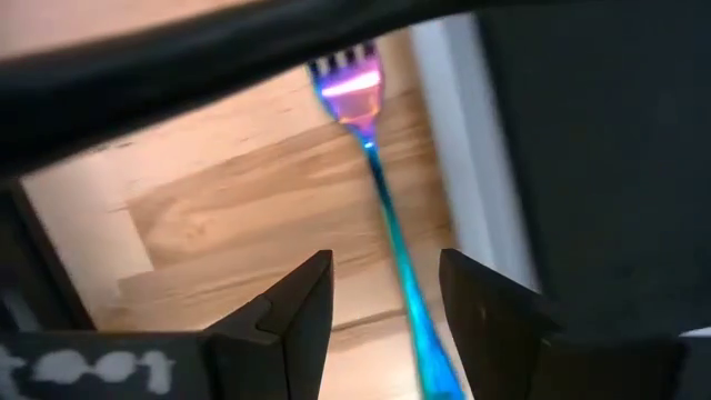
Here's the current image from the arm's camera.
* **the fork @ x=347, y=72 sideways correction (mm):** left by 14
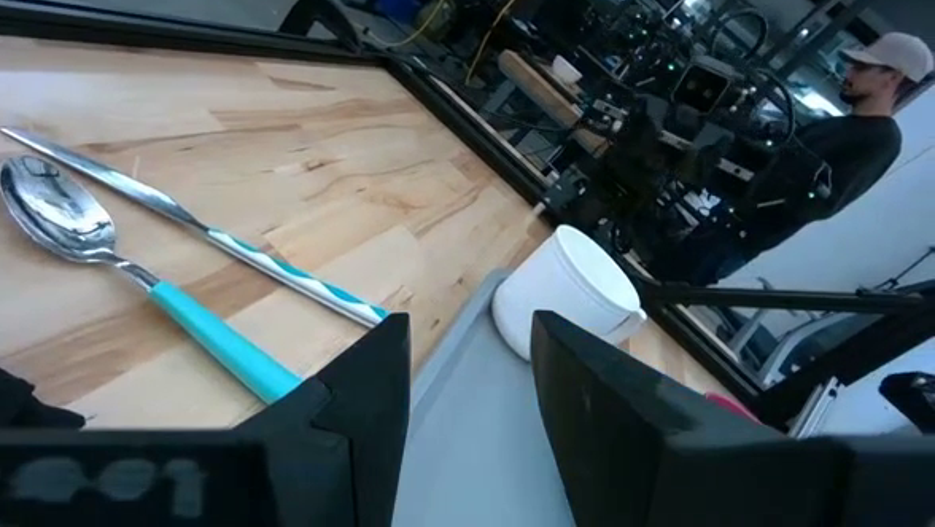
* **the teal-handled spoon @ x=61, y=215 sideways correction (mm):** left by 177
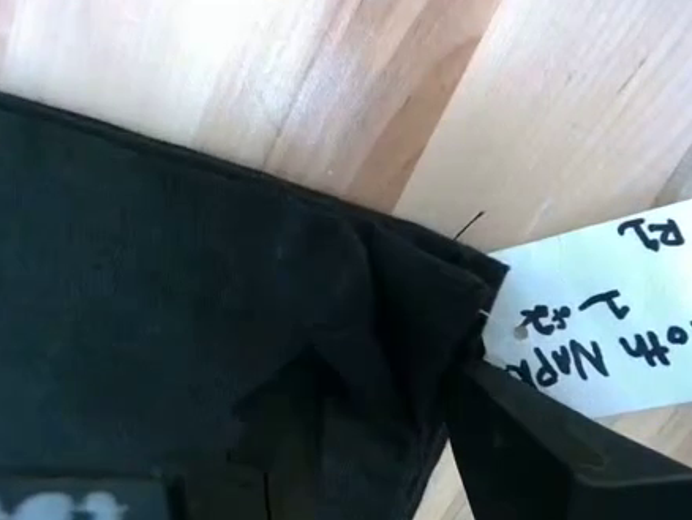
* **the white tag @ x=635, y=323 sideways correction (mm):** right by 46
